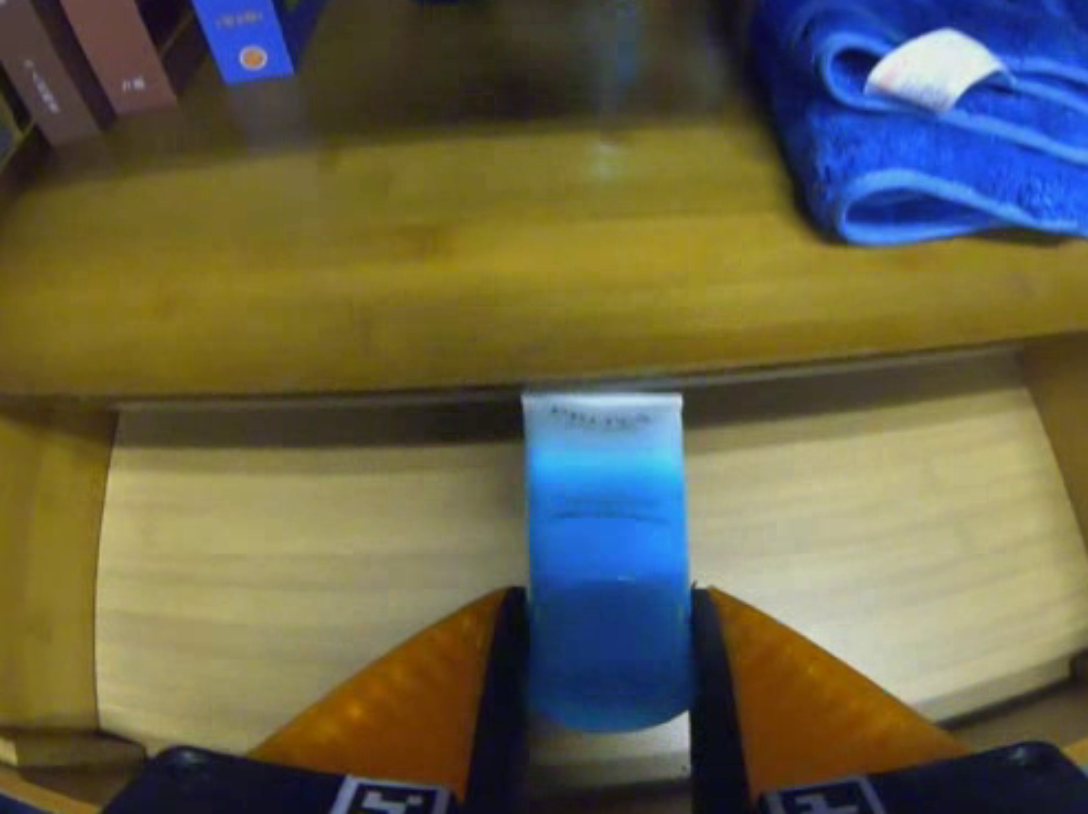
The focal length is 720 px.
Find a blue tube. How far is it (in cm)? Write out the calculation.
Position in the image: (605, 484)
Edges: (530, 563), (687, 561)
Apparent size = √((687 − 530)² + (563 − 561)²) = 157 px
Physical size ≈ 3.3 cm
Depth = focal length × physical size / apparent size = 720 × 3.3 / 157 = 15.1 cm
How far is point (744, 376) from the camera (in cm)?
21.8
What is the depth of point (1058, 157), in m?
0.217
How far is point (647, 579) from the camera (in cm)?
14.1
